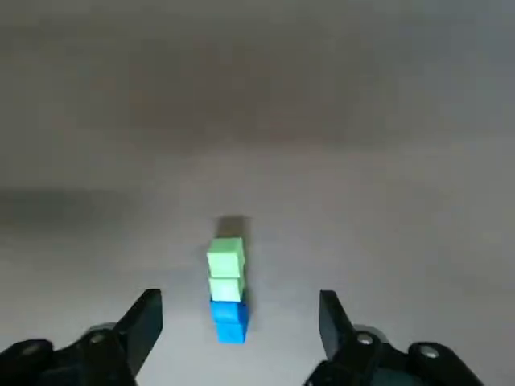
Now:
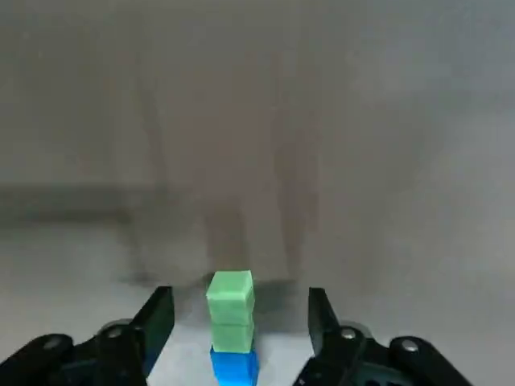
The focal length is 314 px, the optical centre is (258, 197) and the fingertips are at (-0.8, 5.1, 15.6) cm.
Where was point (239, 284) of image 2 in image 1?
[231, 247]
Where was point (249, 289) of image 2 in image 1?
[240, 250]
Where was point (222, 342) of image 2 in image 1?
[219, 293]
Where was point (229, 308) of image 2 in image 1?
[224, 265]
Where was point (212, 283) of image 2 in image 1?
[209, 246]
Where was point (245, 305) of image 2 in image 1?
[236, 262]
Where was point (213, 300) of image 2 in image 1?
[211, 259]
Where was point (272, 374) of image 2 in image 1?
[259, 325]
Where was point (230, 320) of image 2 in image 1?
[225, 274]
